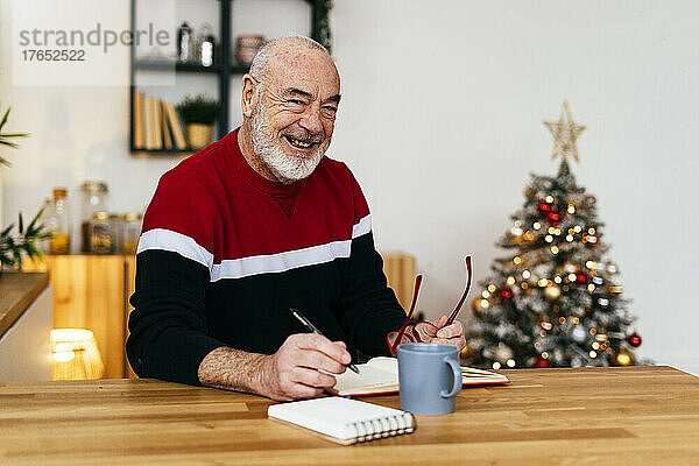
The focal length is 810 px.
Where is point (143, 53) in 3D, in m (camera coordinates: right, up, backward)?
(-0.95, 0.84, -3.77)

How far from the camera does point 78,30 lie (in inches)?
147

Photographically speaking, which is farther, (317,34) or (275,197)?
(317,34)

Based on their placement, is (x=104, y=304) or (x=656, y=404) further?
(x=104, y=304)

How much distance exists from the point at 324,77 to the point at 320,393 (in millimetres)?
803

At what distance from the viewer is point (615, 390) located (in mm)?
1423

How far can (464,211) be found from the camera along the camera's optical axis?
418 cm

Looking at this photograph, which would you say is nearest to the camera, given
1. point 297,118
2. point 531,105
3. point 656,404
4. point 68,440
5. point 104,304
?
point 68,440

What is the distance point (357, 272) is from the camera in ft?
6.84

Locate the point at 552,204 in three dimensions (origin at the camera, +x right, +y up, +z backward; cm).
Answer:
(89, 12, -355)

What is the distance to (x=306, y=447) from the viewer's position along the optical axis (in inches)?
41.3

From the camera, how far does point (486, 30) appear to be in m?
4.11

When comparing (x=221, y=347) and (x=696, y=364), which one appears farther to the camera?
(x=696, y=364)

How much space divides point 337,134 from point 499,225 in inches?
38.0

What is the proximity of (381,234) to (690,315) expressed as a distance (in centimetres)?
180

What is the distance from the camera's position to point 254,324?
1.85 m

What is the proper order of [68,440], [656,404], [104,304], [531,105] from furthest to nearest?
[531,105] > [104,304] > [656,404] > [68,440]

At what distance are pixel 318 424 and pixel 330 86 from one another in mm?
953

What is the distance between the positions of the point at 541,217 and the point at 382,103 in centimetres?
101

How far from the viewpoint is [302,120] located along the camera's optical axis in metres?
1.86

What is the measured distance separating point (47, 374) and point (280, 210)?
1.48 m

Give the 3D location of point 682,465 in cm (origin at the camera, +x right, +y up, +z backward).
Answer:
(42, -29, -102)

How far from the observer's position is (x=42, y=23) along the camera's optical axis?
3.72 meters
